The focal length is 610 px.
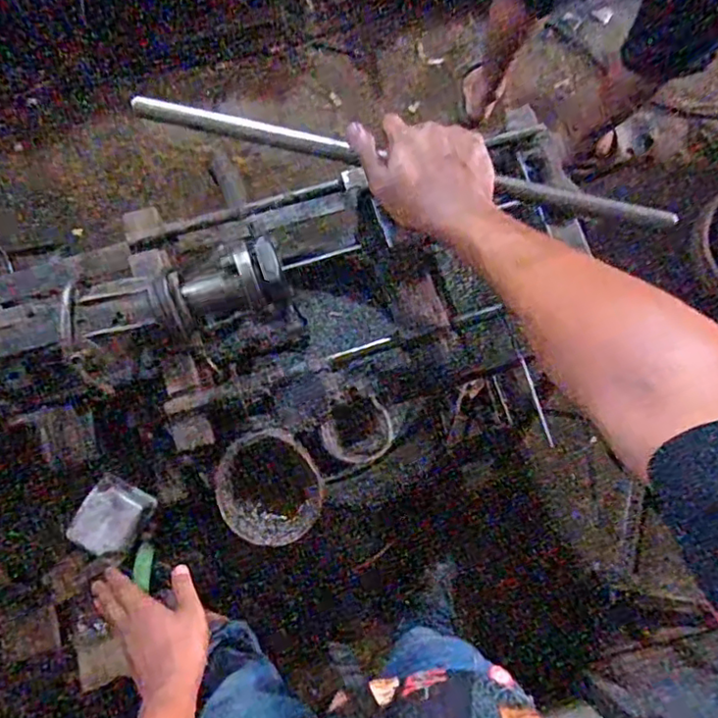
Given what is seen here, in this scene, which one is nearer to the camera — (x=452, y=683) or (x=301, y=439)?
(x=452, y=683)

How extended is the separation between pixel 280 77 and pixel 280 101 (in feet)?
0.183

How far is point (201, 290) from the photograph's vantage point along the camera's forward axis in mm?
658

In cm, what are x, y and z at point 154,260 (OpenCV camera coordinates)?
(-24.3, -11.7, 72.0)

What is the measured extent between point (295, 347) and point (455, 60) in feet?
3.828

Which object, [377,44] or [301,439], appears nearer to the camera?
[301,439]

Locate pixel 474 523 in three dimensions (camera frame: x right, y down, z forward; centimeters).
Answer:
(13.4, 19.1, 70.5)

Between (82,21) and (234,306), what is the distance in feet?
3.939

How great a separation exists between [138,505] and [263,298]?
27.5 cm

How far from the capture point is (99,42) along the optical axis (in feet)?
4.811

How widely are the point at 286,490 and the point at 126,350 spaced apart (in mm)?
238

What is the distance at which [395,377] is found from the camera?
708 millimetres

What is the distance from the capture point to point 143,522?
0.699m

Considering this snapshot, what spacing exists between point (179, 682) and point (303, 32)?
1498 mm

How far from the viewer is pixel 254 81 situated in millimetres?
1561

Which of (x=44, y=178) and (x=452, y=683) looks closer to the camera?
(x=452, y=683)

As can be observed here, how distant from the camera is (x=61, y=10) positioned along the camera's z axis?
4.727ft

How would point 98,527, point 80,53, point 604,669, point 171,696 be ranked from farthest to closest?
point 80,53 > point 98,527 > point 604,669 > point 171,696

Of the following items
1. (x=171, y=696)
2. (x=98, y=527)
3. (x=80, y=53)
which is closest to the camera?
(x=171, y=696)

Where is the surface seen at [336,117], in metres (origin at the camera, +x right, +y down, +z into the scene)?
(-0.059, -0.642, 1.612)

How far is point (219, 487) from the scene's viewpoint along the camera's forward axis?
68.4 cm

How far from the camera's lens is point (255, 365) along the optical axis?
0.683 metres

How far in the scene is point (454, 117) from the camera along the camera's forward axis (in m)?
1.596
